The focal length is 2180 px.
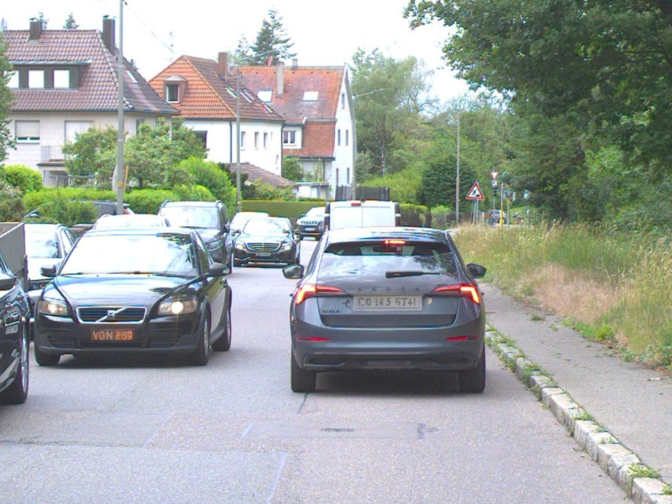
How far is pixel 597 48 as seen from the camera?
3805cm

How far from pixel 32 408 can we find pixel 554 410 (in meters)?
4.27

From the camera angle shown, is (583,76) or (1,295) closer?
(1,295)

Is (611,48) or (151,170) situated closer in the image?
(611,48)

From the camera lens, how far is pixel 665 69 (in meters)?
37.2

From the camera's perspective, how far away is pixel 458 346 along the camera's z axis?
1805 cm

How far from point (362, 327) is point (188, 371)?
167 inches

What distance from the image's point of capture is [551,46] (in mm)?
34103

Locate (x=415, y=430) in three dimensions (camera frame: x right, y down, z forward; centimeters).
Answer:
(59, 131, 1614)

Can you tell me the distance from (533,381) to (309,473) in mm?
8091

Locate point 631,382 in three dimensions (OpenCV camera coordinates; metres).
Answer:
(2.65, 1.16, 19.48)

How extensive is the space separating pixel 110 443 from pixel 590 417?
11.7 ft

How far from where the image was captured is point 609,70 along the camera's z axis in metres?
37.9

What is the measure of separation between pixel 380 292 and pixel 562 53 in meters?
16.6

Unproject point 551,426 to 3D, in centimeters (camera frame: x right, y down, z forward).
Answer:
(165, 133, 1668)

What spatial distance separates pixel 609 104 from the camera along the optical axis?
1425 inches

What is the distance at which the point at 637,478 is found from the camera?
41.0ft

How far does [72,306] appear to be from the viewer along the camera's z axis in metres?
22.2

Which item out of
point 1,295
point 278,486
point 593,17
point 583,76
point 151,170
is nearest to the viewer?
point 278,486

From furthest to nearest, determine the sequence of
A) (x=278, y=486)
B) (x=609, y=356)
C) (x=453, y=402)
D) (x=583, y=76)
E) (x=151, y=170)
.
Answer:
(x=151, y=170), (x=583, y=76), (x=609, y=356), (x=453, y=402), (x=278, y=486)

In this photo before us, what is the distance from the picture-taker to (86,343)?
21918 millimetres

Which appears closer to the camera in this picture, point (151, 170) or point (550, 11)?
point (550, 11)

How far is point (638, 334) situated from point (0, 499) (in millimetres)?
14721
